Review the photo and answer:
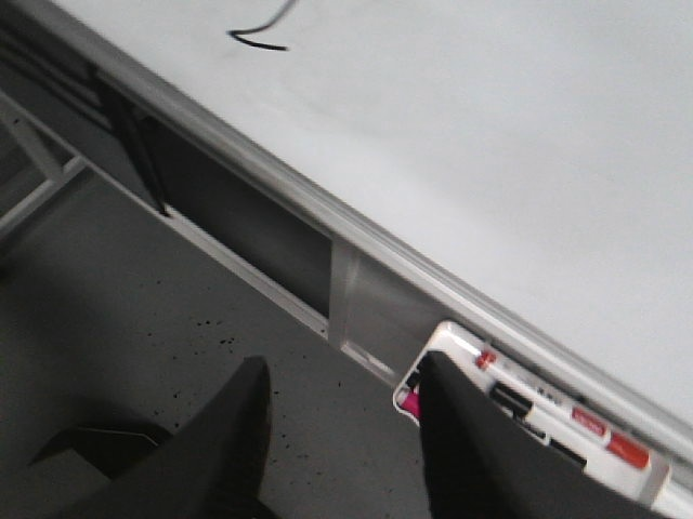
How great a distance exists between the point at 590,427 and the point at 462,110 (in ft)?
0.960

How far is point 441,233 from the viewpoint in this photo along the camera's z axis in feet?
0.967

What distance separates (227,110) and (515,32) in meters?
0.181

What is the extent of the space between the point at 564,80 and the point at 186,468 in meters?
0.222

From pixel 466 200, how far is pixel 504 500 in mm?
225

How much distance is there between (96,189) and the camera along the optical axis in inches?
49.06

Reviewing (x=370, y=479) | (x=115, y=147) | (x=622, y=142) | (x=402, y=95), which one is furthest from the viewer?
(x=370, y=479)

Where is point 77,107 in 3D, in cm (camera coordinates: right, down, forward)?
(-30.4, -15.7, 59.5)

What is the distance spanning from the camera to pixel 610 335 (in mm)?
272

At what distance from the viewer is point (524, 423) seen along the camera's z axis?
0.423 metres

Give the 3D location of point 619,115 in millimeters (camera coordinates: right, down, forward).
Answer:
(114, -56, 227)

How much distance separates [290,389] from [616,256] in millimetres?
913

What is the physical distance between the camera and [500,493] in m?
0.067

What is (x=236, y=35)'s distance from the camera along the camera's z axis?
309mm

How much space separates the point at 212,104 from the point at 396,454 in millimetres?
875

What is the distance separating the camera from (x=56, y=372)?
3.530 feet

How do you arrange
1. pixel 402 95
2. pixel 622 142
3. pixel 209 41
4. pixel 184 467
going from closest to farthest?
pixel 184 467 < pixel 622 142 < pixel 402 95 < pixel 209 41

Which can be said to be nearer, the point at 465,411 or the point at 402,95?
the point at 465,411

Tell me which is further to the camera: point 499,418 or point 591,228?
point 591,228

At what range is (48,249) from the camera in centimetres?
118.4

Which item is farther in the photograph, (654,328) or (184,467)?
(654,328)

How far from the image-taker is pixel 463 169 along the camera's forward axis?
0.272 metres

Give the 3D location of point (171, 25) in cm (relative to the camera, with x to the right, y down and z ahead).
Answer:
(-11.1, -13.8, 33.1)
